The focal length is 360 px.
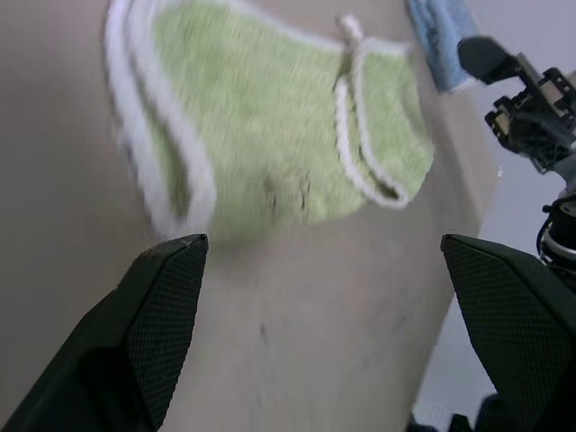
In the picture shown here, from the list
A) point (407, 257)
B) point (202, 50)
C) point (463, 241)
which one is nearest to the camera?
point (463, 241)

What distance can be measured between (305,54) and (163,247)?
17.4cm

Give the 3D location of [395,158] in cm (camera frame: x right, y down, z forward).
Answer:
(8.4, -4.5, 27.3)

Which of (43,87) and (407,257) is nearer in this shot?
(43,87)

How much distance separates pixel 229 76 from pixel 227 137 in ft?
0.10

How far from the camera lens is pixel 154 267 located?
0.238ft

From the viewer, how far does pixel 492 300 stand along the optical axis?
0.257ft

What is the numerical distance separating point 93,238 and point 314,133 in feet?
0.44

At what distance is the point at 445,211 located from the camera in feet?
1.26

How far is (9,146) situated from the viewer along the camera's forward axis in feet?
0.33

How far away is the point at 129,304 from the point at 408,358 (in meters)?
0.24

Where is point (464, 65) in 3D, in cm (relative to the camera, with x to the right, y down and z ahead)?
(14.2, -12.0, 27.7)

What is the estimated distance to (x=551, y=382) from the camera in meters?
0.06

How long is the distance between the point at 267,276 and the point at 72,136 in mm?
98

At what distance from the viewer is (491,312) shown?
0.258ft

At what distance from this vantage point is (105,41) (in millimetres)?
128

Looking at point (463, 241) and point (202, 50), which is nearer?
point (463, 241)

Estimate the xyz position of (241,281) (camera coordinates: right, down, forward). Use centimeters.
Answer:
(-2.0, 2.9, 15.4)

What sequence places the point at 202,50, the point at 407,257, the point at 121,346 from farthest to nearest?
the point at 407,257 → the point at 202,50 → the point at 121,346

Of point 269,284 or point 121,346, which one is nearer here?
point 121,346

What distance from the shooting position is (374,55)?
267 millimetres

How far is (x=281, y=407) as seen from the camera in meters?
0.16
